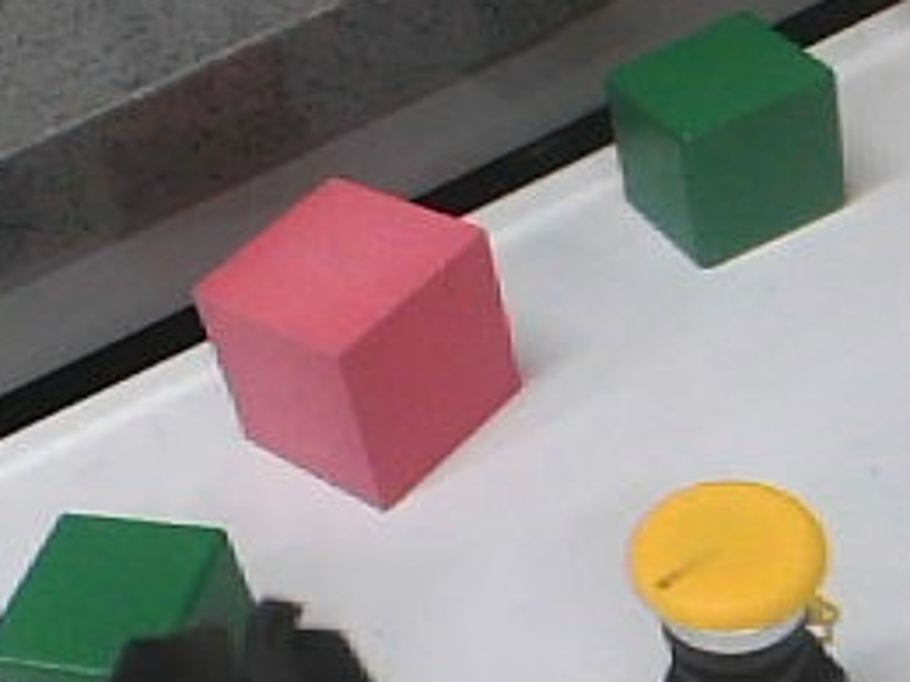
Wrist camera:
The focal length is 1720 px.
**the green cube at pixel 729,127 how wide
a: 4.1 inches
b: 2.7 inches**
b

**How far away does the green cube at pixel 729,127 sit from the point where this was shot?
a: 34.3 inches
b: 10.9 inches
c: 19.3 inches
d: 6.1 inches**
c

